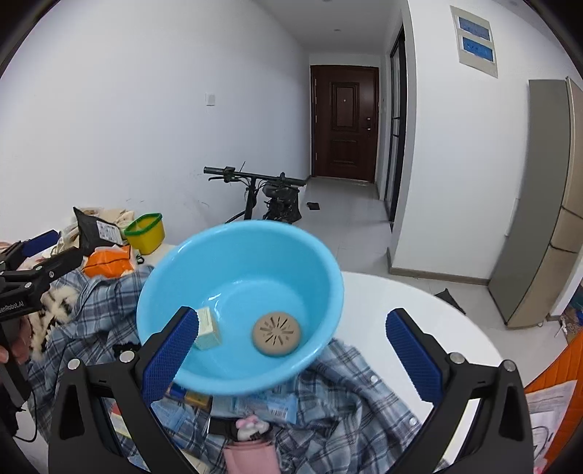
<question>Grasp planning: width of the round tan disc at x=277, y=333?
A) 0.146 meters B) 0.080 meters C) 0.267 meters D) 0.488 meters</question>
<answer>B</answer>
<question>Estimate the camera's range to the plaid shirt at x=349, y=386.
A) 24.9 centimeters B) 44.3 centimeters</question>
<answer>A</answer>
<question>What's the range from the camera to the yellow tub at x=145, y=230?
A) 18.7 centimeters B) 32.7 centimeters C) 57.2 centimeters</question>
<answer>C</answer>
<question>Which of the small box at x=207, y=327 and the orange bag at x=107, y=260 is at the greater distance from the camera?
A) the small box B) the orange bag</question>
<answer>B</answer>
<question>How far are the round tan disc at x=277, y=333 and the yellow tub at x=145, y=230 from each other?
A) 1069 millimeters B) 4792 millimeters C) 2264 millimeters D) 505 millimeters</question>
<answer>D</answer>
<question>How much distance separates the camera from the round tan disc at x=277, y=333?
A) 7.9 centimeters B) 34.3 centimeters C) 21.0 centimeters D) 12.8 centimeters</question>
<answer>B</answer>
